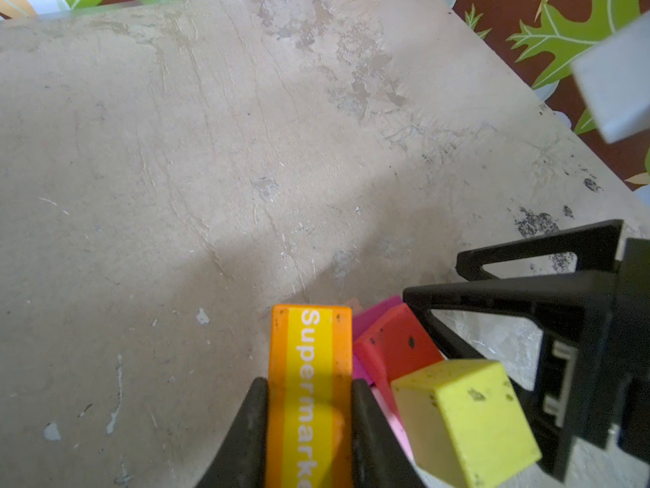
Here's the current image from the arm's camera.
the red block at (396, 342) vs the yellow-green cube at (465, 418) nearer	The yellow-green cube.
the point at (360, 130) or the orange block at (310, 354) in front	The orange block at (310, 354).
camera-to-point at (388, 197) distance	21.0 centimeters.
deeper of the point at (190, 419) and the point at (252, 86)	The point at (252, 86).
